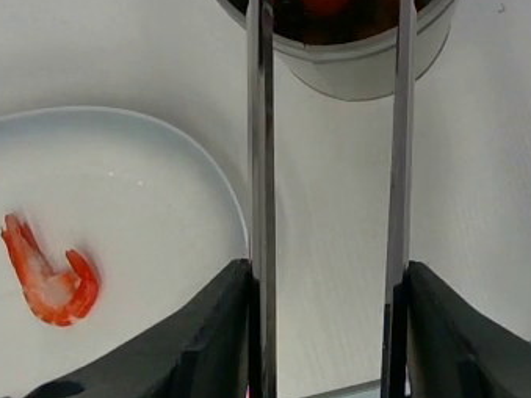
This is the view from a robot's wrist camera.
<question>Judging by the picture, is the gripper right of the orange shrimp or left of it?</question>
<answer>Right</answer>
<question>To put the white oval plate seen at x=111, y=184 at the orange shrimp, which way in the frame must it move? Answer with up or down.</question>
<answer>Down</answer>
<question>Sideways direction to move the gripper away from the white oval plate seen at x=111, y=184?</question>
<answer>Right</answer>
